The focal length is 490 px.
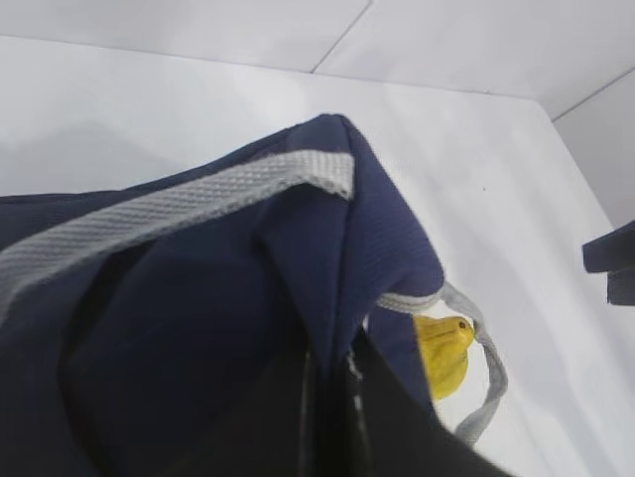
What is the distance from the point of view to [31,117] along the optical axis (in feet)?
1.111

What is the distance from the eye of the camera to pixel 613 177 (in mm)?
1106

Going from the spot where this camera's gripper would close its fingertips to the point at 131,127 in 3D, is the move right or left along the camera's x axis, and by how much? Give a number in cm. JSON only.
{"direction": "left", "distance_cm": 14.9}

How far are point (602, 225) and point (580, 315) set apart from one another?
11.42 inches

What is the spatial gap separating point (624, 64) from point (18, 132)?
109.3 cm

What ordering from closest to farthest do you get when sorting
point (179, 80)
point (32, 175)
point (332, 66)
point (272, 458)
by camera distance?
point (272, 458) → point (32, 175) → point (179, 80) → point (332, 66)

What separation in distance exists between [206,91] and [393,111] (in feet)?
0.969

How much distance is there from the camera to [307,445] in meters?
0.068

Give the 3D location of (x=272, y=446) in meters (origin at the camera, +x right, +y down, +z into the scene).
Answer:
(-0.006, 0.030, 0.067)

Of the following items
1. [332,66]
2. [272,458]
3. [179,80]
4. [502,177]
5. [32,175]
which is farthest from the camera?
[502,177]

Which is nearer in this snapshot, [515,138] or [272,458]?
[272,458]

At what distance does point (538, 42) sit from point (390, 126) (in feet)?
0.952

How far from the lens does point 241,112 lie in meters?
0.466

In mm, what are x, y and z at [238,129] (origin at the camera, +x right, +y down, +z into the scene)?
(-74, -86, 453)

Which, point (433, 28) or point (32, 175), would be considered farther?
point (433, 28)

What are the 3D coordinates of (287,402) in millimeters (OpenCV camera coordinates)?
(-5, 29, 79)

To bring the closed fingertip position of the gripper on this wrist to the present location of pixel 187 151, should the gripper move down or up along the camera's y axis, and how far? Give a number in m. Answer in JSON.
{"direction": "up", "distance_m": 0.094}

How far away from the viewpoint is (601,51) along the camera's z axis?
87.4 cm

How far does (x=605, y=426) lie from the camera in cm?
62.7

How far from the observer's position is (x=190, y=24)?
1.357 ft

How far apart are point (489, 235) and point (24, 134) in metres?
0.559

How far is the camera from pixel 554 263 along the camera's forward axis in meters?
0.748

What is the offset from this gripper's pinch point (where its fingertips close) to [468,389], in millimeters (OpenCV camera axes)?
(153, 137, 389)

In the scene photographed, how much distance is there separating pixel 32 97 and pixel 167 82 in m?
0.111

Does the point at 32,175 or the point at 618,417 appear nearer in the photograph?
the point at 32,175

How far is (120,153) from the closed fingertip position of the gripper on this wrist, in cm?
30.3

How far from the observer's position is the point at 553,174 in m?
0.903
